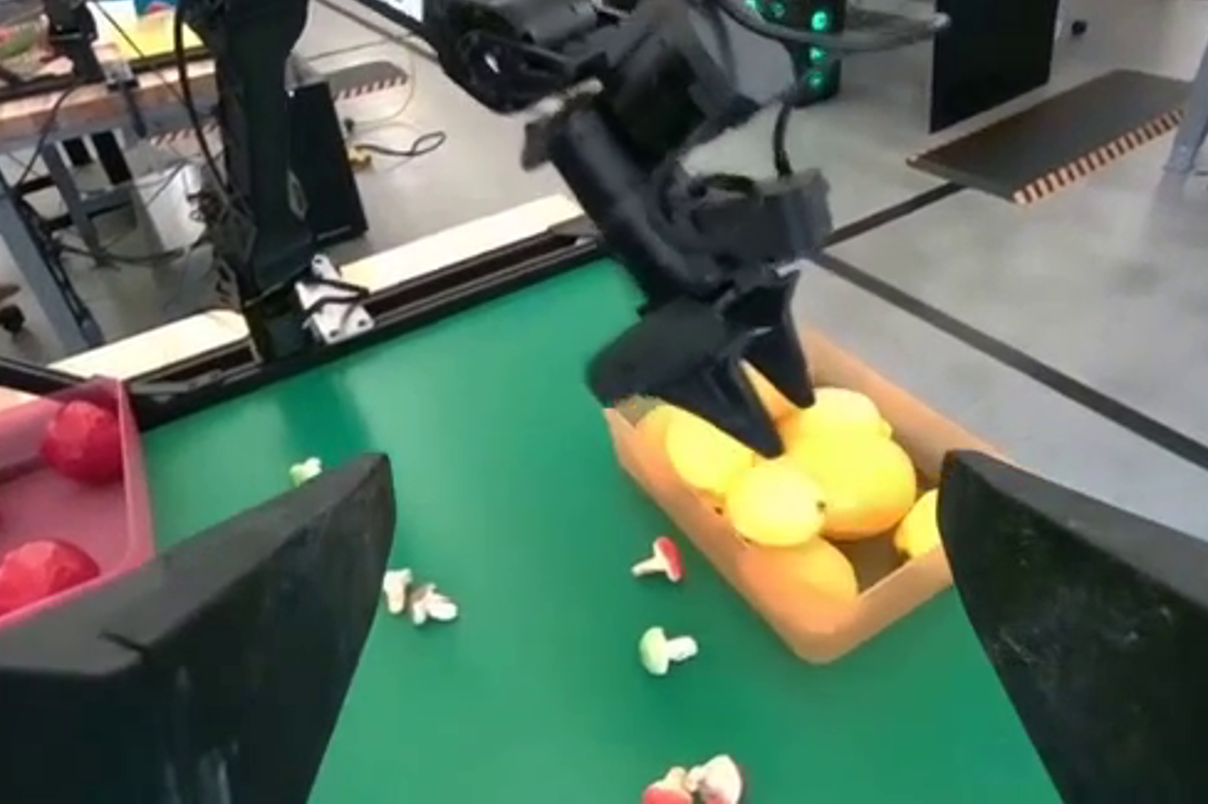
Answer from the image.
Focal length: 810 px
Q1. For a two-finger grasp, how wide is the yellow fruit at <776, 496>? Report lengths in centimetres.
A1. 5.6cm.

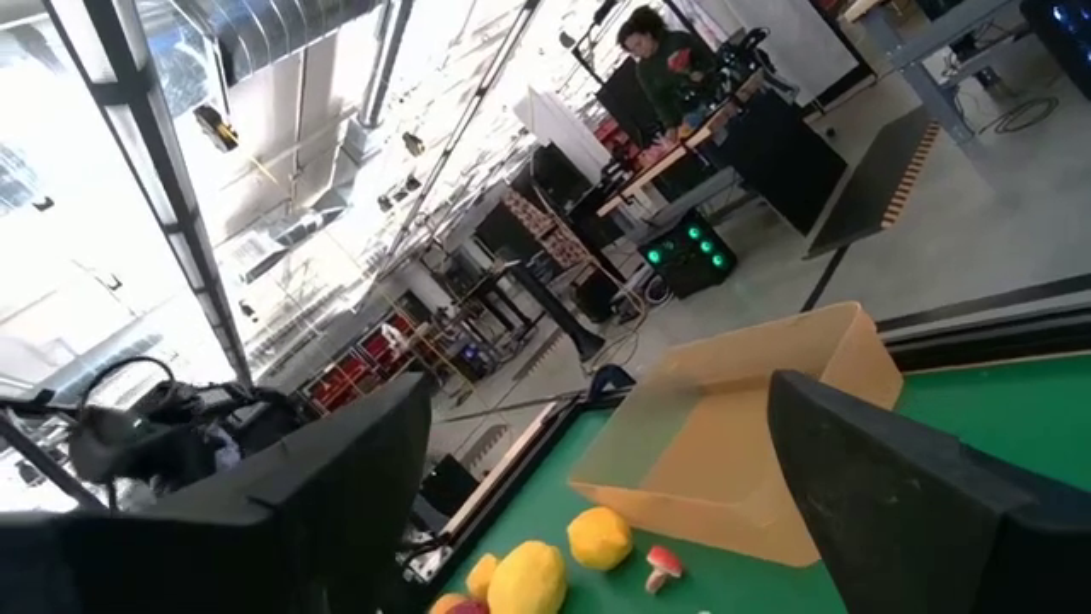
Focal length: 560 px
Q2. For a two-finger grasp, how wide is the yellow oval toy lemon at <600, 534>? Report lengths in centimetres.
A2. 5.2cm.

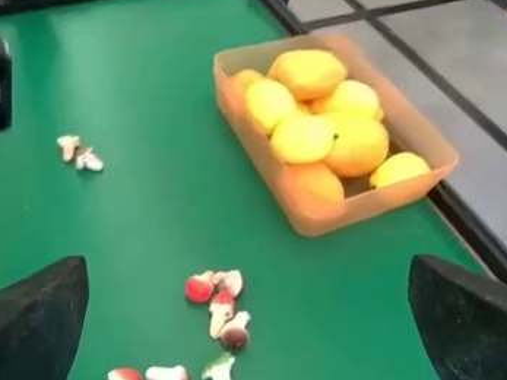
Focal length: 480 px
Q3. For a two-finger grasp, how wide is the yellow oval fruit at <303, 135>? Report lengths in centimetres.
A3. 6.3cm.

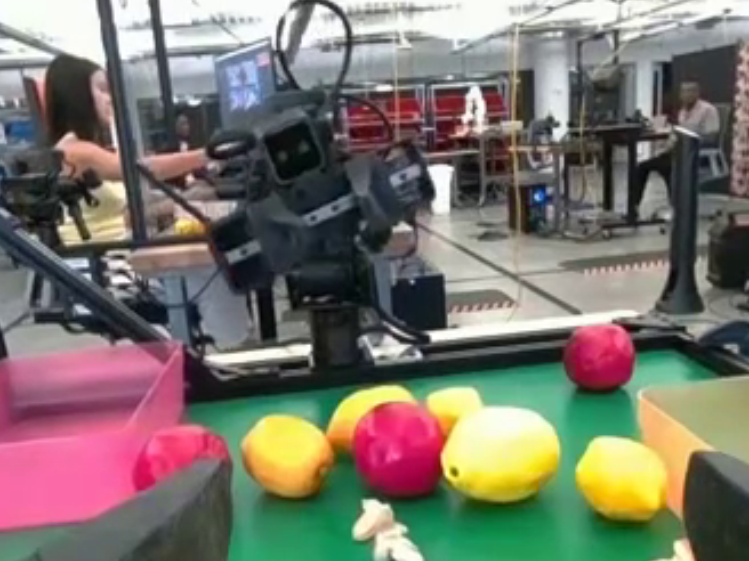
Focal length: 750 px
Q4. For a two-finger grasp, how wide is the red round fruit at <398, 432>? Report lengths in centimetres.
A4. 6.2cm.

